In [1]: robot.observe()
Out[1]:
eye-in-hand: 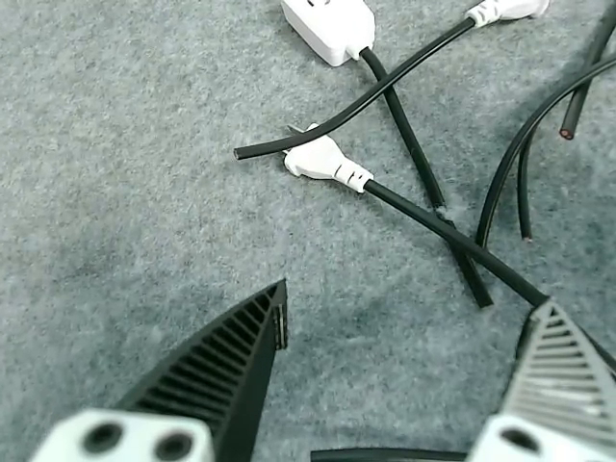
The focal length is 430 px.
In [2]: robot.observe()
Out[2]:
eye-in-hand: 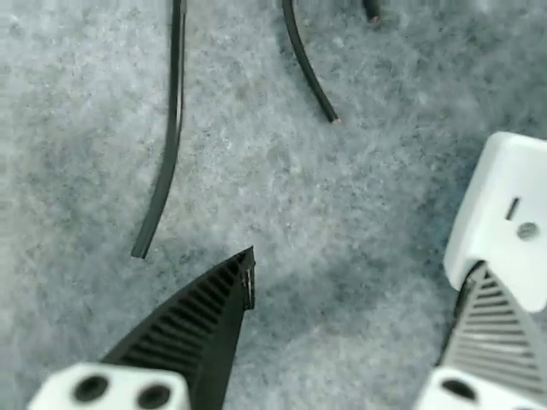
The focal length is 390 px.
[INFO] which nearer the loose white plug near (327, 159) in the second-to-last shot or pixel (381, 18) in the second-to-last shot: The loose white plug near (327, 159) in the second-to-last shot.
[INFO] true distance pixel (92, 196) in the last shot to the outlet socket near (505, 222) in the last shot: 0.150 m.
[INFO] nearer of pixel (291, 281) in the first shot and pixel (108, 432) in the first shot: Pixel (108, 432) in the first shot.
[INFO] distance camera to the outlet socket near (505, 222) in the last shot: 0.113 m.
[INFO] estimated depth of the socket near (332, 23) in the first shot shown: 0.210 m.
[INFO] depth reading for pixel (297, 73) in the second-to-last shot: 0.225 m.
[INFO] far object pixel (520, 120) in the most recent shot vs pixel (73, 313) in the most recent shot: Pixel (73, 313) in the most recent shot.
